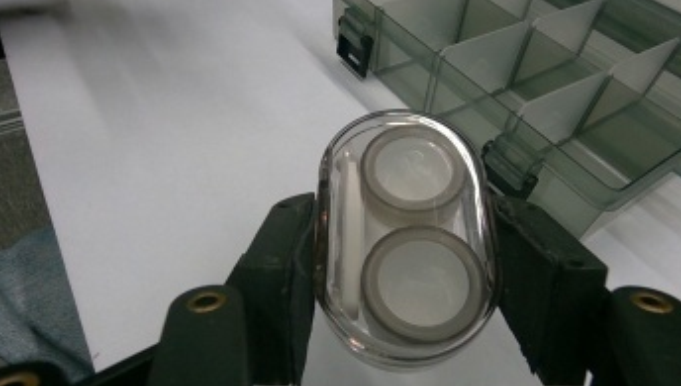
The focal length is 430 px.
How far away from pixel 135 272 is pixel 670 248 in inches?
8.84

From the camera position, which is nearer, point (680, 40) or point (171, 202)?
point (171, 202)

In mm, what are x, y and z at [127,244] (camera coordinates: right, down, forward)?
(-85, 21, 177)

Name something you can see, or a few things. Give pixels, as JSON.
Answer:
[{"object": "small clear oval plastic capsule", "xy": [404, 236]}]

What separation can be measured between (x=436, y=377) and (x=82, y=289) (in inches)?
5.20

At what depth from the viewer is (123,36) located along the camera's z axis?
10.84 inches

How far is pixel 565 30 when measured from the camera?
0.240 meters

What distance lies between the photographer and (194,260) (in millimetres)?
172

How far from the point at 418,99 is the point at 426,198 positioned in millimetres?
153

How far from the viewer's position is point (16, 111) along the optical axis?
1186mm

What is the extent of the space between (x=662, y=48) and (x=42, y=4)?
37.2 cm

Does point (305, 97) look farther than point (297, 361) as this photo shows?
Yes

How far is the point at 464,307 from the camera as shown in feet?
0.244

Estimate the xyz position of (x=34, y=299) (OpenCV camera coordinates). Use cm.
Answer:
(-17.4, 6.1, 25.4)

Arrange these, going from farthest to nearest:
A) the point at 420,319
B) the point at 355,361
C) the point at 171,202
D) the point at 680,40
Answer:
the point at 680,40, the point at 171,202, the point at 355,361, the point at 420,319

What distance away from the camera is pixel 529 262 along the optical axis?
0.247 ft

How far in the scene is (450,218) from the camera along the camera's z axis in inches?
3.28

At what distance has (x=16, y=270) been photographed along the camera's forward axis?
0.859 feet
